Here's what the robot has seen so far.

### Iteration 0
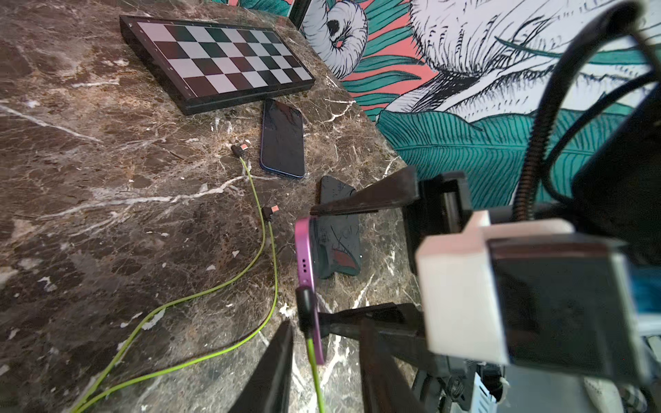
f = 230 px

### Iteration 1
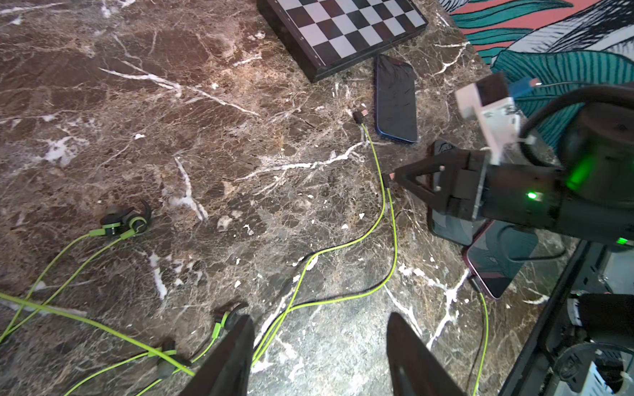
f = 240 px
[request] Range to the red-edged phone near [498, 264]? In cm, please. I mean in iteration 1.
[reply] About 34.6 cm.
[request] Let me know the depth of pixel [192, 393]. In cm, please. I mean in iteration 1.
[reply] About 6.3 cm.
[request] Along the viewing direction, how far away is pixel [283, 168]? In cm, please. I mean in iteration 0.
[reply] About 34.8 cm.
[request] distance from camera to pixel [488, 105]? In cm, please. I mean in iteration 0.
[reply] About 50.0 cm.
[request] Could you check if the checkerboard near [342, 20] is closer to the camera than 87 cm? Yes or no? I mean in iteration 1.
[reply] Yes.
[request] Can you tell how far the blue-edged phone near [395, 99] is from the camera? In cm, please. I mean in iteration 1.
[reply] About 37.8 cm.
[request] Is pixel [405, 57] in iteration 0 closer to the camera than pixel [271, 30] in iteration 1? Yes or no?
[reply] No.
